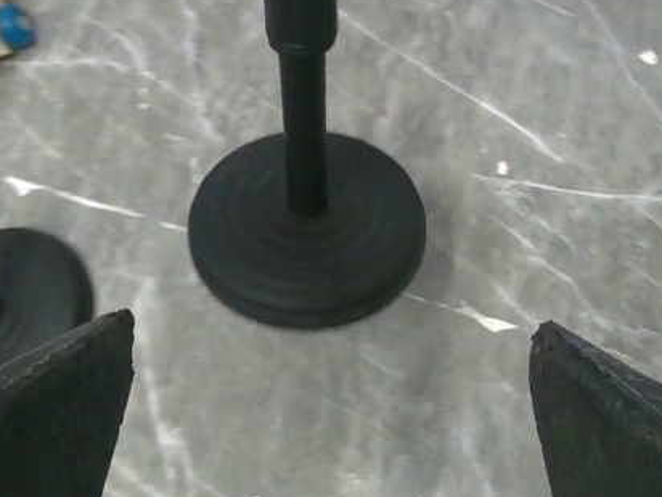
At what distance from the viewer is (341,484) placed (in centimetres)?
35.2

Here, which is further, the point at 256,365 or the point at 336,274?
the point at 256,365

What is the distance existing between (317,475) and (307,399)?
3.9 centimetres

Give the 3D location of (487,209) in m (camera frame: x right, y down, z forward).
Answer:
(0.087, -0.021, 0.380)

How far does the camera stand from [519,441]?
0.341 metres

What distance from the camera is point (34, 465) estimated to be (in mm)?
105

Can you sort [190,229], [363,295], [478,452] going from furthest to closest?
[478,452]
[190,229]
[363,295]

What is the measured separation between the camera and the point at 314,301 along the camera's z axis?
296 millimetres

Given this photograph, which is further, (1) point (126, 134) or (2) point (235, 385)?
(1) point (126, 134)

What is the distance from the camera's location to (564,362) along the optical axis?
122 millimetres

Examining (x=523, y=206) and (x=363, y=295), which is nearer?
(x=363, y=295)

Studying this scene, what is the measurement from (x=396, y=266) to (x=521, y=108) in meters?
0.150

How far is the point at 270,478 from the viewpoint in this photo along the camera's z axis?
0.361m

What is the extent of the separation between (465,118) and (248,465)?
0.744 feet

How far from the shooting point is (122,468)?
37.7 centimetres

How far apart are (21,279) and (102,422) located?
306 mm

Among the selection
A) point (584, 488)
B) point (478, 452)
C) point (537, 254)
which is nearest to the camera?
point (584, 488)

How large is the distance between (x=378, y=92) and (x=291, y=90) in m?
0.165

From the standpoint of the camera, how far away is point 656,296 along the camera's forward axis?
1.143 ft

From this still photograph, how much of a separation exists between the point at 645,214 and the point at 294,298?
0.198 meters

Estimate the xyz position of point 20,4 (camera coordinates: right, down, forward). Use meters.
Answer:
(-0.217, -0.171, 0.492)

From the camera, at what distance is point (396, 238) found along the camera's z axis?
0.306m

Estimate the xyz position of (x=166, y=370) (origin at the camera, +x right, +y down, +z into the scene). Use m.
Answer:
(-0.091, 0.068, 0.389)
